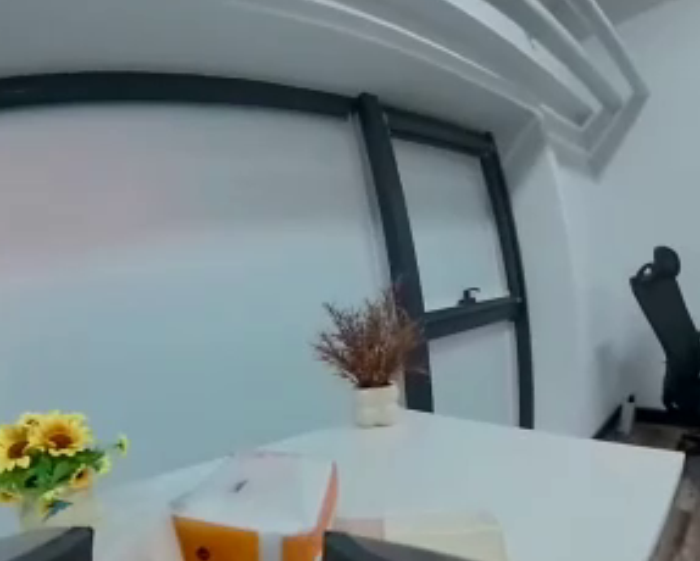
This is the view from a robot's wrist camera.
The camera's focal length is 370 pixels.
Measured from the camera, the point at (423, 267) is 163.4 centimetres away.
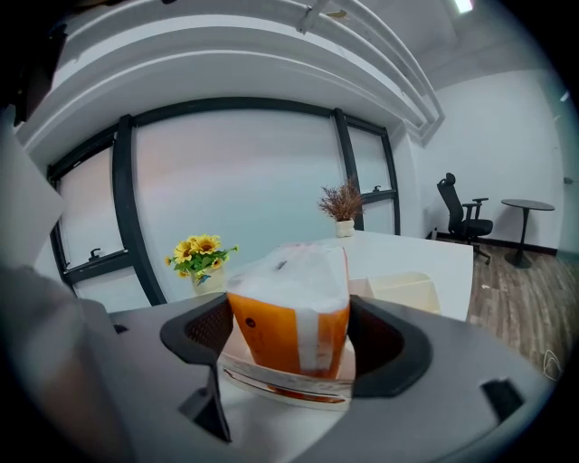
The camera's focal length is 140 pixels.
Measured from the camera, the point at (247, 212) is 86.7 centimetres away.
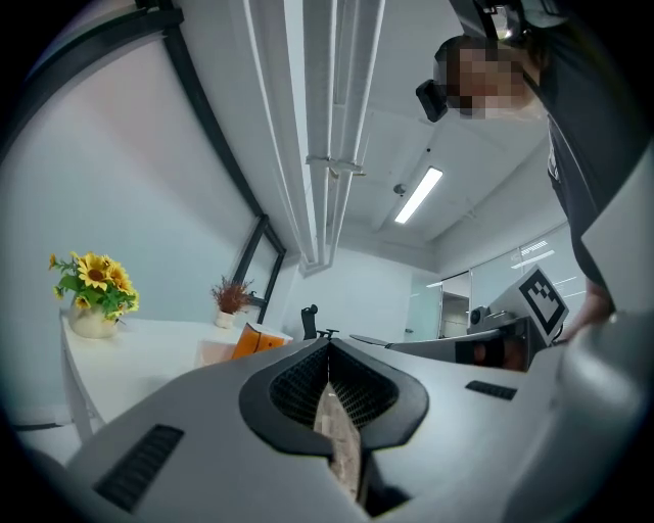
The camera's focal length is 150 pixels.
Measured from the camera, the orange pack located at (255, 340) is 23.5 centimetres away.
